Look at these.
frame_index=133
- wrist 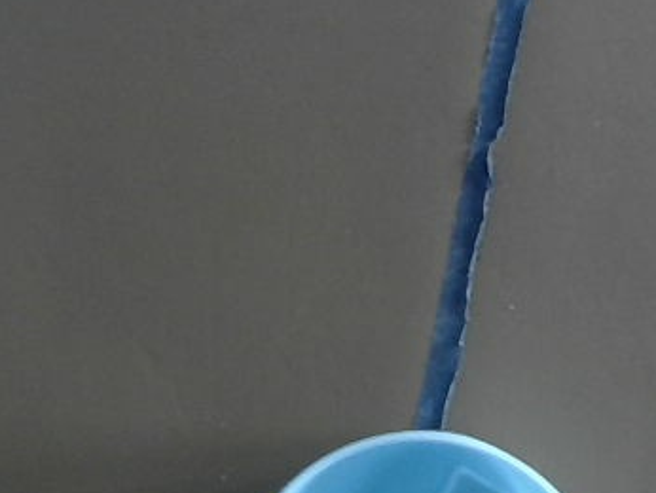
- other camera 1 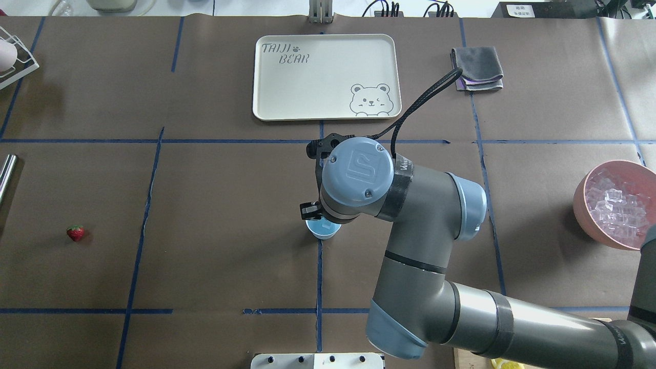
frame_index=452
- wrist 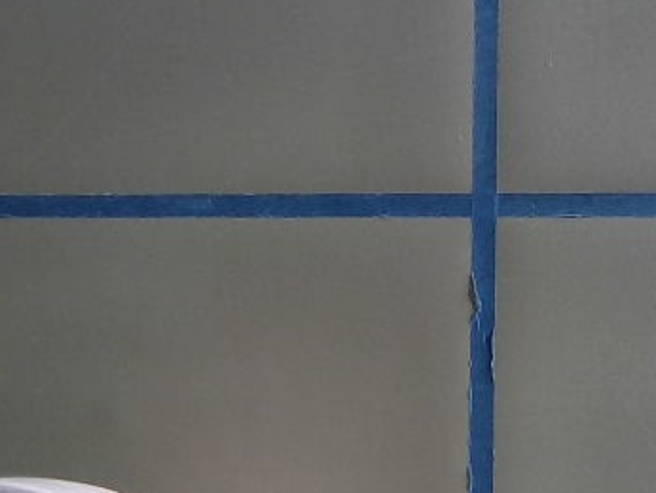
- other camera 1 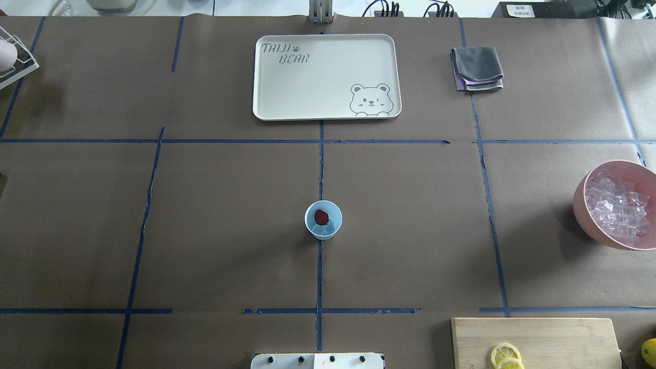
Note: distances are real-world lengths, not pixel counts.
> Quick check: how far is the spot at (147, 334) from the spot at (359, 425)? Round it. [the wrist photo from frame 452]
Around 10 centimeters
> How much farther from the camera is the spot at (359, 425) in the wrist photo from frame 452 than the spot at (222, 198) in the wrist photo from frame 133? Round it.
9 centimeters
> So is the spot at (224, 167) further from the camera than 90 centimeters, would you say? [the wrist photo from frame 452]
Nope
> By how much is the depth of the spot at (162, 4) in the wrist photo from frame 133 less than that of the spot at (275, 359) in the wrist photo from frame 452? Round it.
9 centimeters
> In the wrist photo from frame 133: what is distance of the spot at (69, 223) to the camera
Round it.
Around 29 centimeters
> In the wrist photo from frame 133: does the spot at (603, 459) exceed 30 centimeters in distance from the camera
Nope
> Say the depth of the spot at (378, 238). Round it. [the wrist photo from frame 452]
Around 37 centimeters
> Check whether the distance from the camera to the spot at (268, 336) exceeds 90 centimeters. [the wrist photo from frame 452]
Nope
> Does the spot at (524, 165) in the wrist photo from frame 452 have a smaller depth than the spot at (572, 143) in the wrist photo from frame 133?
Nope
